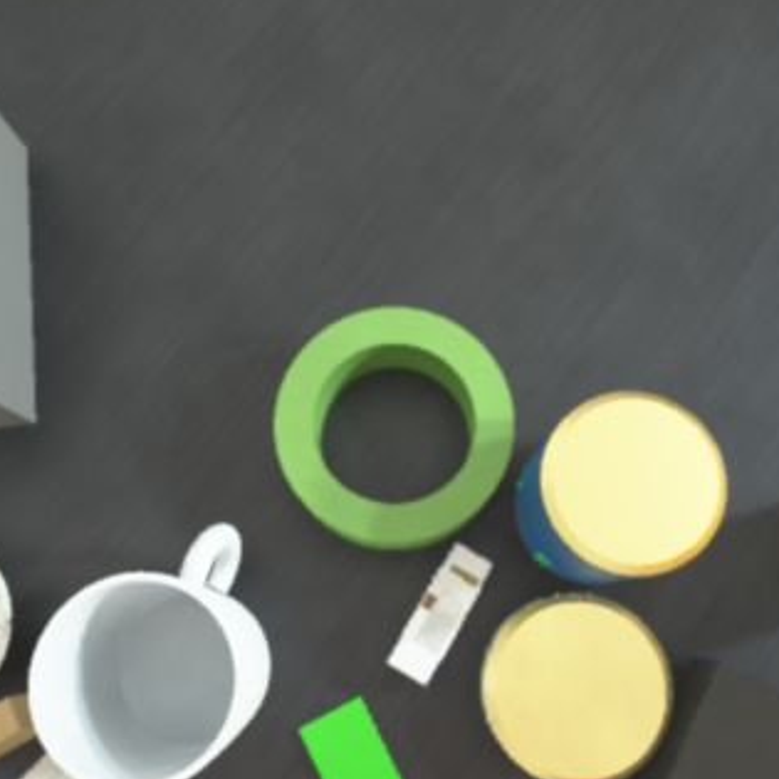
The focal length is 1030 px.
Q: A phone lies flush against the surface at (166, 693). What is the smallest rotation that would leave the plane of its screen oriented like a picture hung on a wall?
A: Roughly 90°
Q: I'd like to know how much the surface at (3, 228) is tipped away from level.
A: Roughly 90°
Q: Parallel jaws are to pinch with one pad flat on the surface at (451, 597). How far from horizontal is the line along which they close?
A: Roughly 90°
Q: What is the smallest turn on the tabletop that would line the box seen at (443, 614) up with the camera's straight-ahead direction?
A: Roughly 34°
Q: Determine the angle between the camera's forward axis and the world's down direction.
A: Roughly 12°
